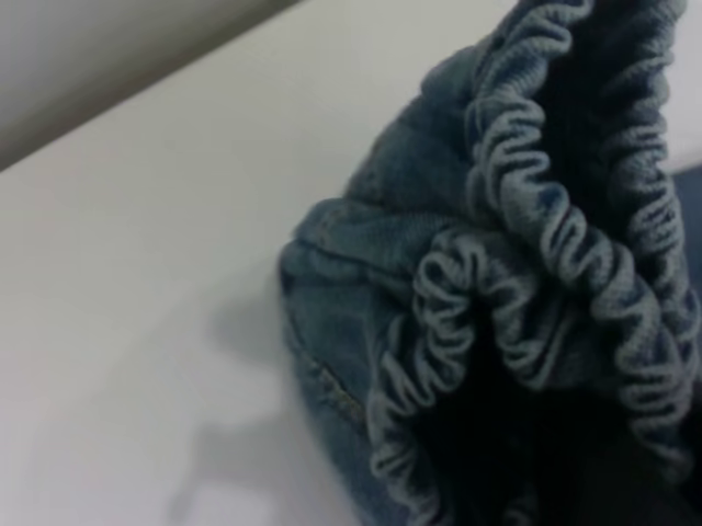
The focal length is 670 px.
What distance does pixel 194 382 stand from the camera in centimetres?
27.9

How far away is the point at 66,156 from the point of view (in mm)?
301

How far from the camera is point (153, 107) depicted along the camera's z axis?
1.008 ft

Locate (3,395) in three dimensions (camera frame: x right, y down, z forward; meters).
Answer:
(-0.145, 0.051, 0.278)

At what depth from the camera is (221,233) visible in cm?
29.3

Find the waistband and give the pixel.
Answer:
(548, 285)

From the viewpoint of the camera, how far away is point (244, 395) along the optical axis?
0.278 metres

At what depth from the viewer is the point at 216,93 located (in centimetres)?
31.0

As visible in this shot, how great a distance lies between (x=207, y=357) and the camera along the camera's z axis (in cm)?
28.1

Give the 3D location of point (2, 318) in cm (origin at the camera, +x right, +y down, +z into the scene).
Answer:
(-15.0, 2.0, 28.5)

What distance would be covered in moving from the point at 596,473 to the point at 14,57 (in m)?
0.297

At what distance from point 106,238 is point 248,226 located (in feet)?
0.200

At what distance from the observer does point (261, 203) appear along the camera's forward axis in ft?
0.973
